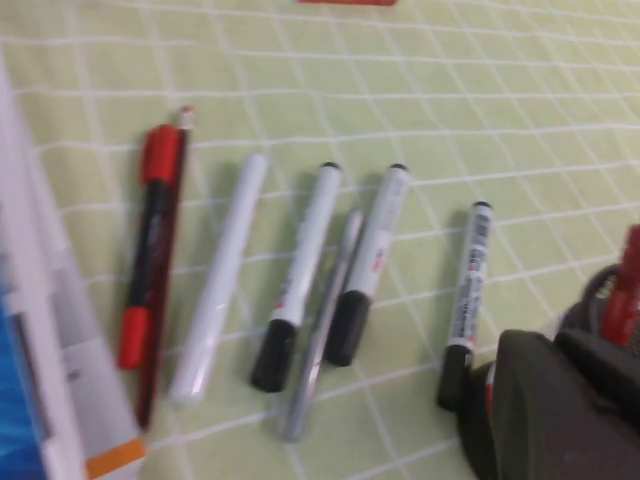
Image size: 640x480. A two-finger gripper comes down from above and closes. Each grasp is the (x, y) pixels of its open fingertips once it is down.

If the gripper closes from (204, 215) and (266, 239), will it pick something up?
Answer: Yes

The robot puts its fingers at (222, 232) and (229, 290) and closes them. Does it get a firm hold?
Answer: No

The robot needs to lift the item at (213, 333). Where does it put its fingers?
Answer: [[194, 255], [254, 279]]

